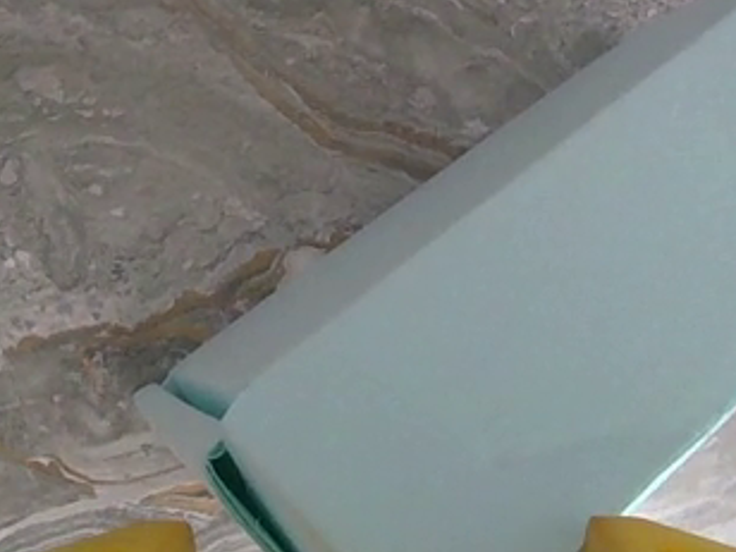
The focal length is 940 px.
(1) What depth would a depth sensor at the camera report for the spot at (698, 92)?
A. 0.071 meters
B. 0.129 meters
C. 0.039 meters
Solution: B. 0.129 meters
(2) Depth of the spot at (15, 65) from the viewer?
A. 0.202 meters
B. 0.115 meters
Solution: A. 0.202 meters
(3) Give me the range from the camera to the spot at (481, 323).
A. 0.163 meters
B. 0.116 meters
Solution: B. 0.116 meters
(4) Less than 0.52 meters from the camera: is that where the spot at (708, 495) is?
A. No
B. Yes
Solution: B. Yes
(5) From this vantage point, how far off is the spot at (254, 125)?
A. 0.358 meters
B. 0.217 meters
Solution: B. 0.217 meters
(6) From the spot at (15, 65), how far is the spot at (519, 366)?
A. 0.873 meters
B. 0.260 meters
C. 0.476 meters
D. 0.142 meters
Solution: D. 0.142 meters
(7) How far apart, point to point, are the spot at (481, 323) and the spot at (698, 92)?
A. 0.022 meters
B. 0.047 meters
Solution: B. 0.047 meters
(8) From this vantage point, how far off is the spot at (538, 362)?
A. 0.281 meters
B. 0.179 meters
C. 0.114 meters
Solution: C. 0.114 meters
